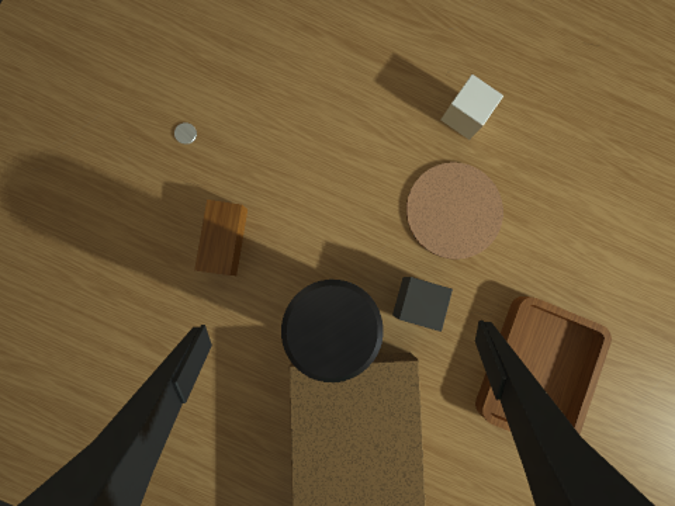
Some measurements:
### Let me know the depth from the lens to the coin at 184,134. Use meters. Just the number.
0.37

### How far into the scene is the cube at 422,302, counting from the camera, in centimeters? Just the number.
32

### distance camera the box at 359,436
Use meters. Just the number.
0.31

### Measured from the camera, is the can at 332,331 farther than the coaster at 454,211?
no

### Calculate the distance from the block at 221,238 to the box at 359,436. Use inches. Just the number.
8

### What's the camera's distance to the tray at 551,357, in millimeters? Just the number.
351

